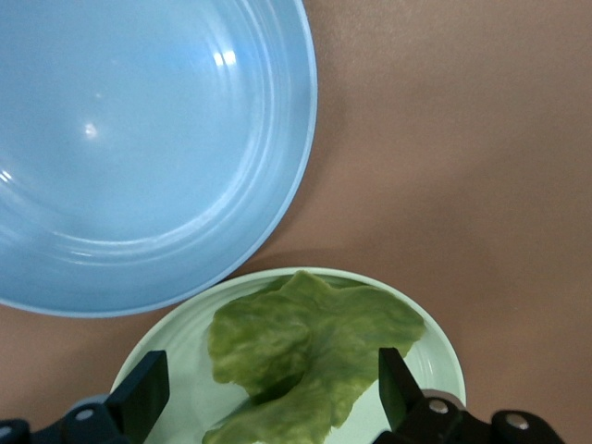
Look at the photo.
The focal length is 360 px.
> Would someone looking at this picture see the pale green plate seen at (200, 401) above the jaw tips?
no
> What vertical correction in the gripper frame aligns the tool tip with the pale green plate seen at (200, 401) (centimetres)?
down by 4.8 centimetres
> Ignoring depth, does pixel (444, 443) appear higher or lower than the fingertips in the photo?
lower
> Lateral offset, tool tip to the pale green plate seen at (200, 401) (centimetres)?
left by 4.5 centimetres
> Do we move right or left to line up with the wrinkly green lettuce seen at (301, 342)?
right
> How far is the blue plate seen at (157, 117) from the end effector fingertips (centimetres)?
12.4 centimetres
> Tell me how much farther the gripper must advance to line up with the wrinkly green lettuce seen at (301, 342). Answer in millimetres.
35 millimetres
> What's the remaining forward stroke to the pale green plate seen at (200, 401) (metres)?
0.036 metres
